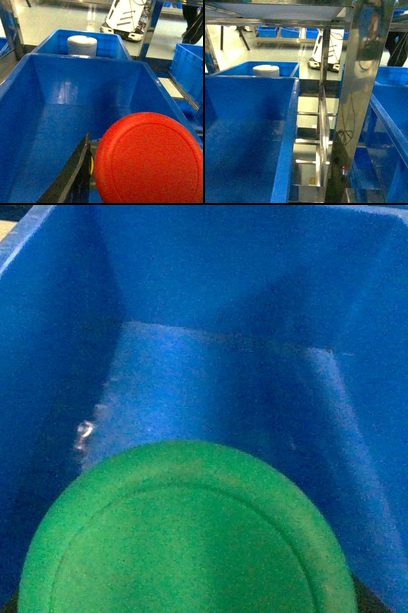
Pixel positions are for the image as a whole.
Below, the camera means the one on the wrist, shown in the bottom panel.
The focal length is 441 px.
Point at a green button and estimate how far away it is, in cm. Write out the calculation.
Pixel: (187, 557)
Endpoints: (28, 551), (341, 551)
Size in the image = 341 - 28 = 313 px
Physical size: about 4.9 cm
Depth = focal length * physical size / size in the image = 441 * 4.9 / 313 = 6.9 cm
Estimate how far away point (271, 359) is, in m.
0.52
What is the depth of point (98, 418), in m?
0.42
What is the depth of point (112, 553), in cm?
6.5
